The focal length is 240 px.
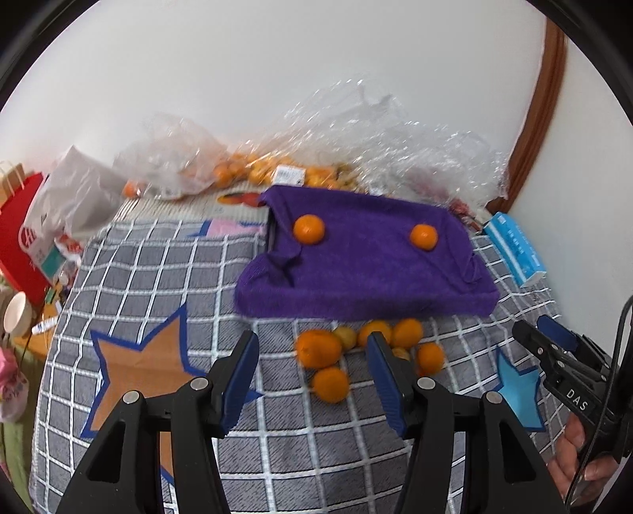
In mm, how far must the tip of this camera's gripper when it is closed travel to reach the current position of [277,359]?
105

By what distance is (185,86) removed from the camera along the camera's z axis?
0.308 metres

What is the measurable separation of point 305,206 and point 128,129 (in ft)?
1.413

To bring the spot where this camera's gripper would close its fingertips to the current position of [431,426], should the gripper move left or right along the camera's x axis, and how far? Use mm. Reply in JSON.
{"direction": "right", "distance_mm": 35}

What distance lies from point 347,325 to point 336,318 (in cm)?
1.5

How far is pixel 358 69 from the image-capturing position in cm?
33.3

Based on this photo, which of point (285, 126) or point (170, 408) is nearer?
point (170, 408)

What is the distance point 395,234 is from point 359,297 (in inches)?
7.00

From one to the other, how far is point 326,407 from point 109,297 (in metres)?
0.274

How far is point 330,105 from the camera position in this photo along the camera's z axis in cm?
33.5

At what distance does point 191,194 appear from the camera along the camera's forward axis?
368mm

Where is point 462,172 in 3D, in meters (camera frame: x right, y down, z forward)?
(0.271, -0.184, 0.350)

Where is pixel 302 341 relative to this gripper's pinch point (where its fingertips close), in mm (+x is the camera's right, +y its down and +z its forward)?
(-9, 24, 78)

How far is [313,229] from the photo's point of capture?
1.003ft

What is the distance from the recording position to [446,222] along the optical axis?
38.9cm

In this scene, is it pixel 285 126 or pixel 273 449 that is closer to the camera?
pixel 273 449

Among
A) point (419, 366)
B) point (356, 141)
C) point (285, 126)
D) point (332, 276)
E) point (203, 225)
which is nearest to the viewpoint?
point (419, 366)

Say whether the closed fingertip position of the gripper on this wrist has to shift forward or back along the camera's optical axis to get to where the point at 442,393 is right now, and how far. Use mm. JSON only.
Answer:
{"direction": "back", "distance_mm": 63}

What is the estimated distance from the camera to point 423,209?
0.394m

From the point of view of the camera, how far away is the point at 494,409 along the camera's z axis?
0.054m

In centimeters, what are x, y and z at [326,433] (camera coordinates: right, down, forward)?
(1.2, 13.4, 17.5)

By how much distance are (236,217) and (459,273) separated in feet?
1.166

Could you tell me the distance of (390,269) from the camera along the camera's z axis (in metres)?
0.317

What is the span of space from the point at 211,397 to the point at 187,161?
33.8 cm

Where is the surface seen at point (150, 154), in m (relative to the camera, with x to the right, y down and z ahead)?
(-0.206, -0.152, 0.230)

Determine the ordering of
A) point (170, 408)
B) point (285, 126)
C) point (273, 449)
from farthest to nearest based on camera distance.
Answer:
point (285, 126)
point (273, 449)
point (170, 408)

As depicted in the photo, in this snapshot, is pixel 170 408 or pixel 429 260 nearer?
pixel 170 408
